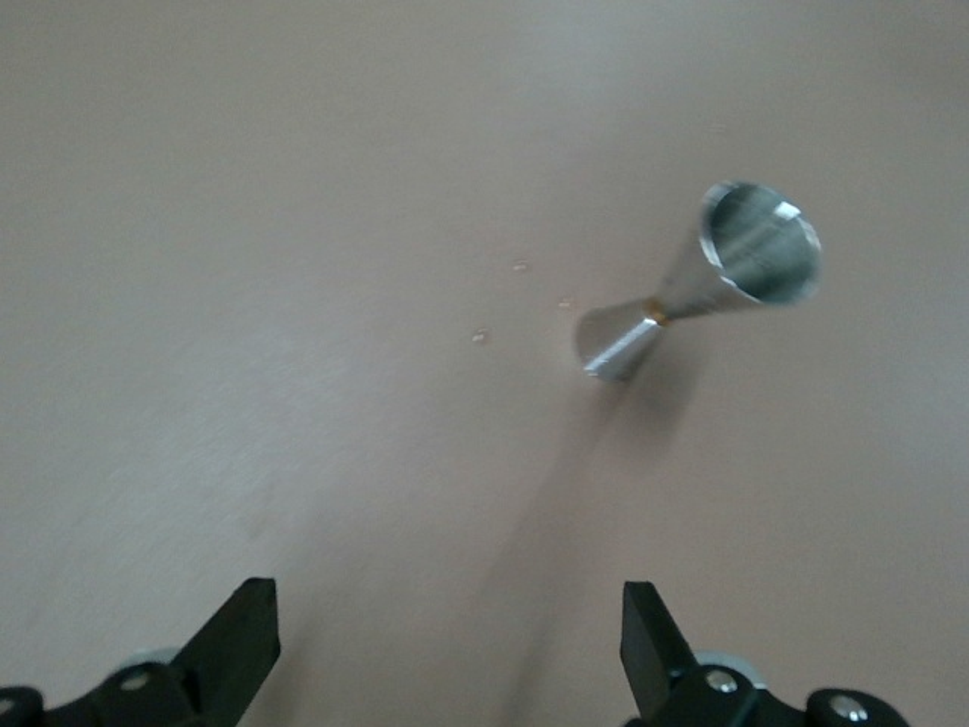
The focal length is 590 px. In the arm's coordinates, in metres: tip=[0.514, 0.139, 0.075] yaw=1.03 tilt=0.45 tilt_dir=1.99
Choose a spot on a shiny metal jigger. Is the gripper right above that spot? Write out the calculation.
Shiny metal jigger: pixel (754, 253)
Going straight down, the gripper lands at: (410, 574)
Offset right in the picture ≈ 0.117 m
Offset up in the picture ≈ 0.117 m
Picture right, in the arm's axes = (cos(yaw), sin(yaw)) = (cos(1.03), sin(1.03)) = (0.515, 0.857)
Picture up, in the arm's axes = (-sin(yaw), cos(yaw)) = (-0.857, 0.515)
Move = offset right × picture right + offset up × picture up = 0.117 × (0.515, 0.857) + 0.117 × (-0.857, 0.515) = (-0.040, 0.161) m
Target = tip + move = (0.514, 0.139) + (-0.040, 0.161) = (0.474, 0.300) m
Length of the move = √((-0.040)² + 0.161²) = 0.166 m
Lined up (within 0.02 m)? 0.166 ≥ 0.02, so no
